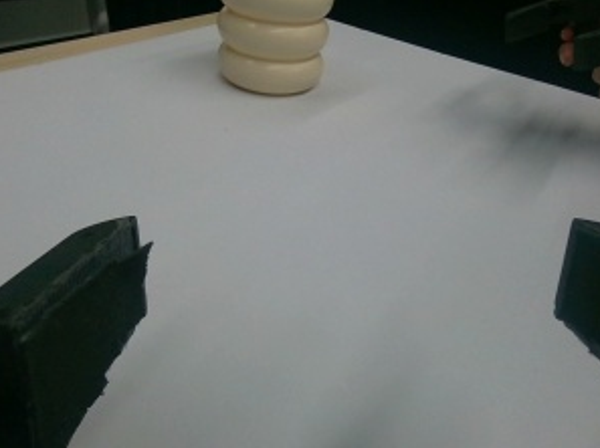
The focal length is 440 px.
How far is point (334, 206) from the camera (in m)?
0.281
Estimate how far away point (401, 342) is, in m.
0.203
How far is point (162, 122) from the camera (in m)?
0.341
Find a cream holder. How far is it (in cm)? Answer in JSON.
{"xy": [273, 29], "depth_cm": 36.6}
